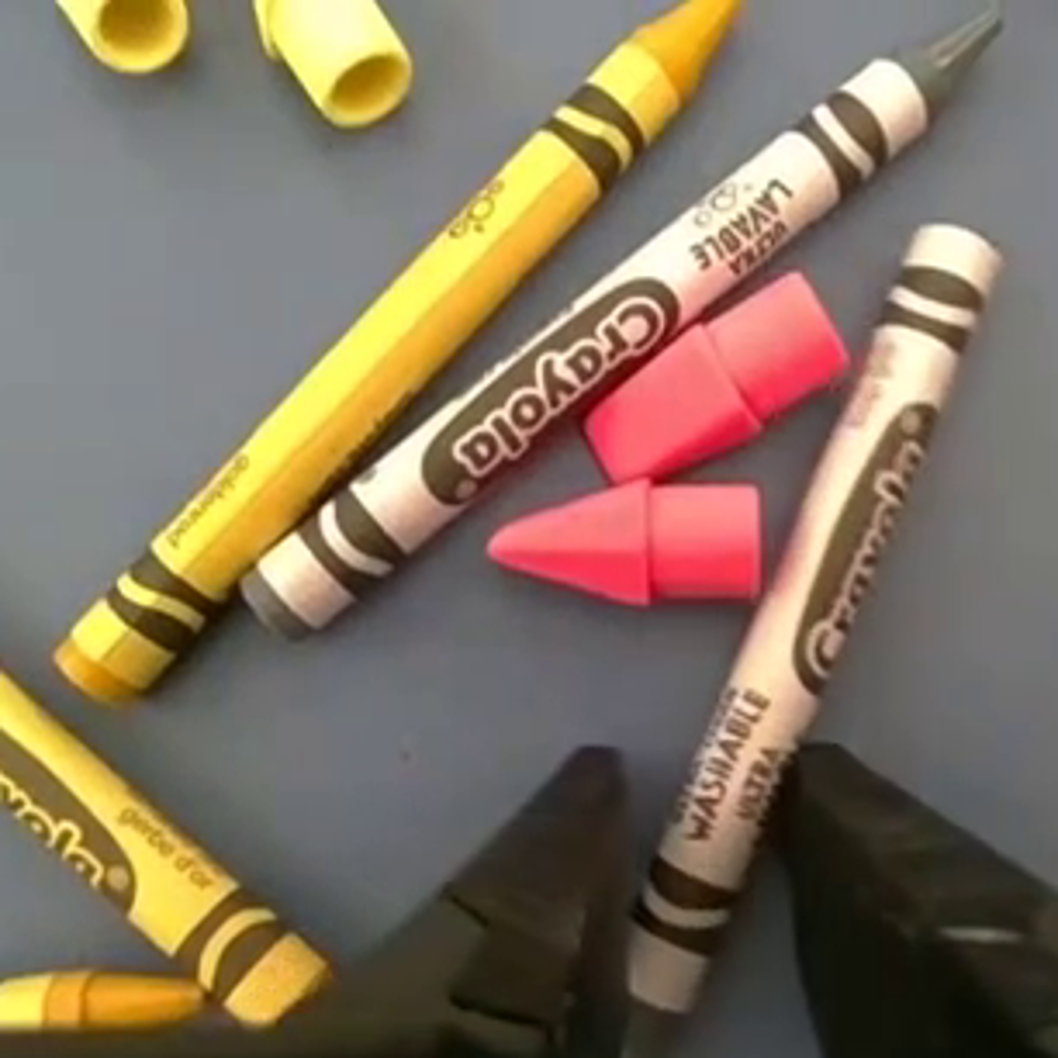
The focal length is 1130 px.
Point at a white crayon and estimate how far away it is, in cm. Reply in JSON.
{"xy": [935, 305], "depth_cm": 10.6}
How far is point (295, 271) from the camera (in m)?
0.112
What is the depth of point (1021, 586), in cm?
11.0
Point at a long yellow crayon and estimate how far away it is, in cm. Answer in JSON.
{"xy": [43, 776], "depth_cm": 10.3}
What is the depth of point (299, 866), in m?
0.108
